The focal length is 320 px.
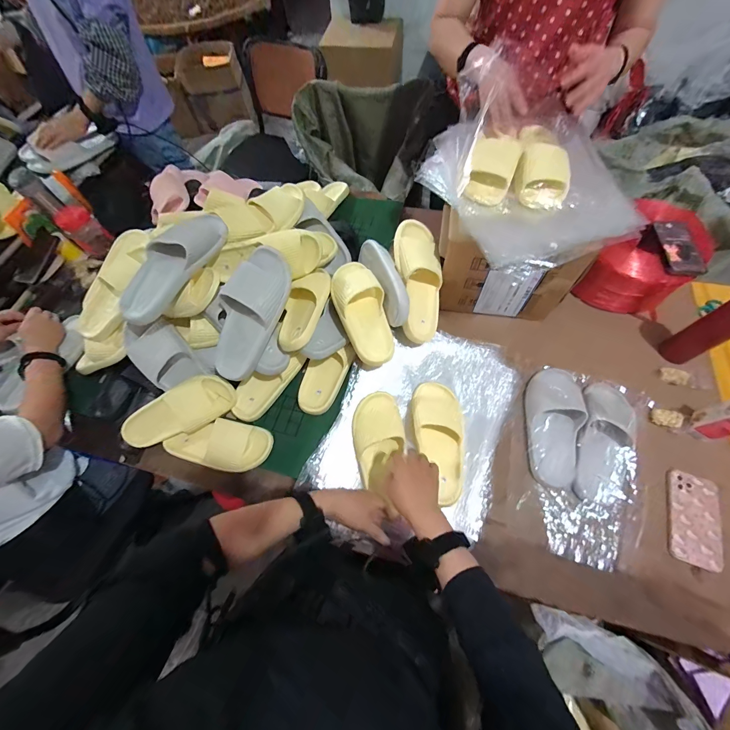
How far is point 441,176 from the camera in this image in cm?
70.5

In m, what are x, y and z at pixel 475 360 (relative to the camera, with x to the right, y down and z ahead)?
(0.250, -0.010, 0.719)

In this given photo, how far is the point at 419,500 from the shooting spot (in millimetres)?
480

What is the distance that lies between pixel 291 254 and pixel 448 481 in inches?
22.52

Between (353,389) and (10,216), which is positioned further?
(10,216)

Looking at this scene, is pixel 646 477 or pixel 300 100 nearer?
pixel 646 477

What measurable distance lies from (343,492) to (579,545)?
0.45m

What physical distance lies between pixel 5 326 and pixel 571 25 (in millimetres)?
1427

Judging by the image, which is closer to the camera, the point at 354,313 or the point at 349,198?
the point at 354,313

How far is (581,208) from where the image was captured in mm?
594

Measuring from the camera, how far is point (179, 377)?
2.270 ft

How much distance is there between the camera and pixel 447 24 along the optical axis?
0.73 metres

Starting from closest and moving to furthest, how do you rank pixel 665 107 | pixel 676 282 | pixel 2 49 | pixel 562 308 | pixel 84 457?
pixel 676 282 < pixel 84 457 < pixel 562 308 < pixel 2 49 < pixel 665 107

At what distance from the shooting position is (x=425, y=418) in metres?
0.64

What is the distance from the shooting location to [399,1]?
169.1cm

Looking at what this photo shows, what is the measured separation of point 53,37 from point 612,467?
1.75 metres

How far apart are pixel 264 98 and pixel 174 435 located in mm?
1577

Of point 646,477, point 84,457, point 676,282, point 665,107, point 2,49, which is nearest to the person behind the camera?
point 646,477

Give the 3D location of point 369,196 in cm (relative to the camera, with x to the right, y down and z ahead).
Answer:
(1.5, -53.9, 101.4)

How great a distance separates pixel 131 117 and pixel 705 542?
1780 mm

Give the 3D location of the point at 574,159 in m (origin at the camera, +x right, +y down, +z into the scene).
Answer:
(0.423, -0.415, 0.641)

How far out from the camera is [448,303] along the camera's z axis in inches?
30.82

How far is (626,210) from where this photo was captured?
57.8 centimetres
